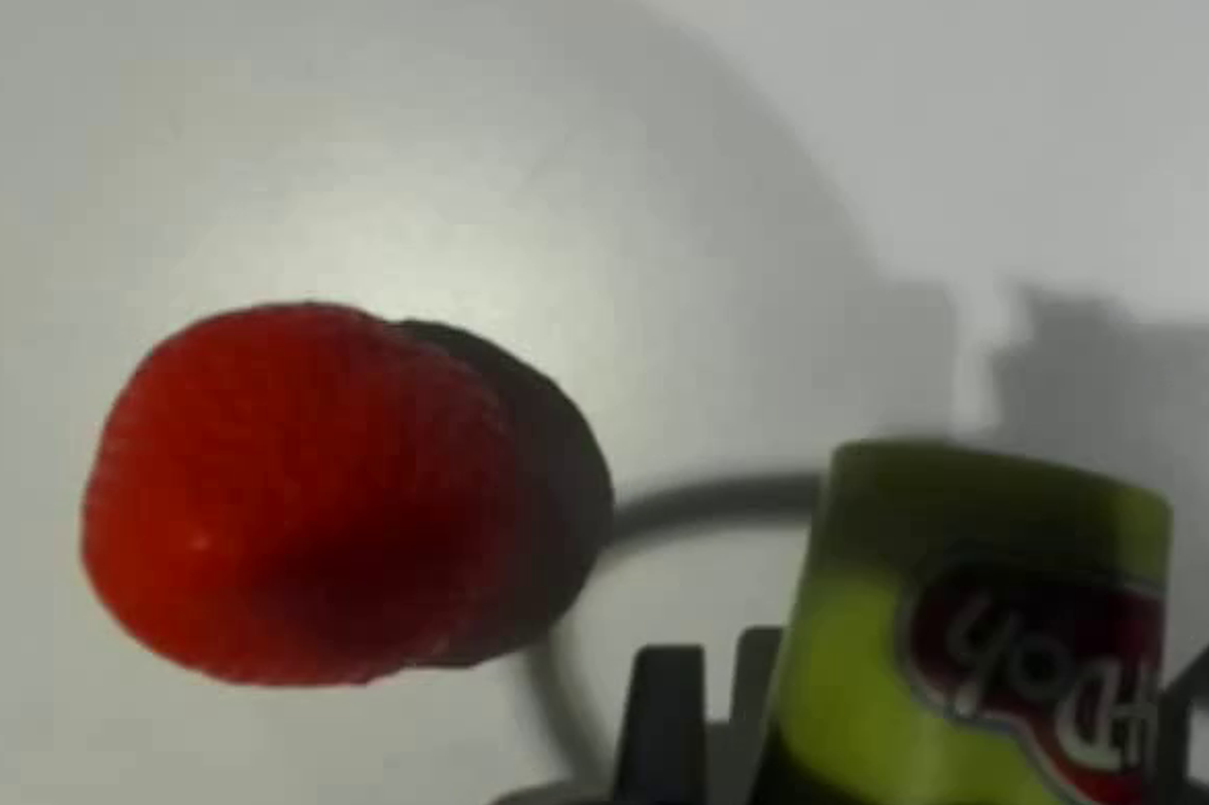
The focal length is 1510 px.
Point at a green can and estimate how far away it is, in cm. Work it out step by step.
Pixel: (960, 738)
Opposite edges: (774, 688), (1149, 763)
Span in the image = √((1149 - 774)² + (763 - 688)²) = 382 px
Physical span ≈ 3.8 cm
Depth = focal length × physical span / span in the image = 1510 × 3.8 / 382 = 15.0 cm
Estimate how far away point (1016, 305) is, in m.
0.18
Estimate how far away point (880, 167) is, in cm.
18.4
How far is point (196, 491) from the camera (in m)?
0.14
